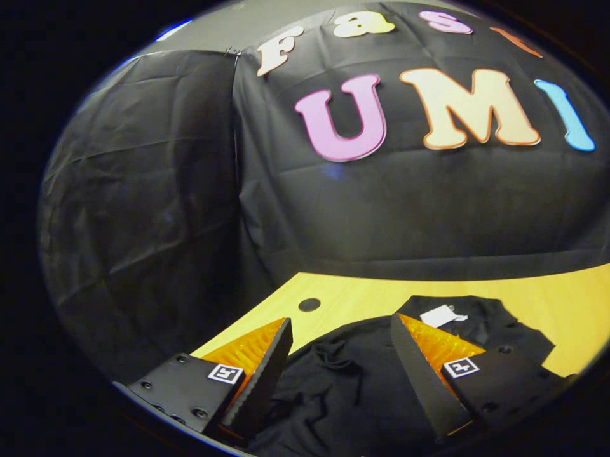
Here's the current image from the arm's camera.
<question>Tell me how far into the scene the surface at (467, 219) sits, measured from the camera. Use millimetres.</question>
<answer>434 millimetres</answer>
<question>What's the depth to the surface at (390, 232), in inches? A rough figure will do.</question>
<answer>23 inches</answer>
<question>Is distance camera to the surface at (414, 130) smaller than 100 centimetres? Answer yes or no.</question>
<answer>yes</answer>
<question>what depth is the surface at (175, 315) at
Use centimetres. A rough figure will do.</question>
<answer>51 centimetres</answer>
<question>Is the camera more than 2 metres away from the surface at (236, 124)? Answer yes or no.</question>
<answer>no</answer>
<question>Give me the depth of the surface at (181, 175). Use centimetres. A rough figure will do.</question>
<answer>60 centimetres</answer>
